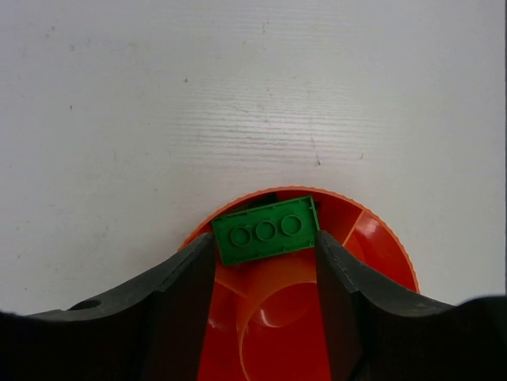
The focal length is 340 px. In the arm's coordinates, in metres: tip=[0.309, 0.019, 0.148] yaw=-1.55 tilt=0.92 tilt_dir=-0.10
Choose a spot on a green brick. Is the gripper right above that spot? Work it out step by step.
Green brick: at (284, 227)
Going straight down, the gripper lands at: (254, 230)
Gap right in the picture ≈ 0.018 m
Gap up in the picture ≈ 0.002 m
Picture right, in the arm's axes = (cos(yaw), sin(yaw)) = (cos(-1.55), sin(-1.55)) = (0.021, -1.000)
Picture up, in the arm's axes = (-sin(yaw), cos(yaw)) = (1.000, 0.021)
Move = gap right · picture right + gap up · picture up = 0.018 · (0.021, -1.000) + 0.002 · (1.000, 0.021) = (0.002, -0.018) m
Target = tip + move = (0.309, 0.019) + (0.002, -0.018) = (0.311, 0.001) m
Distance to move = √(0.002² + (-0.018)²) = 0.018 m
Lined up (within 0.02 m)? 0.018 < 0.02, so yes
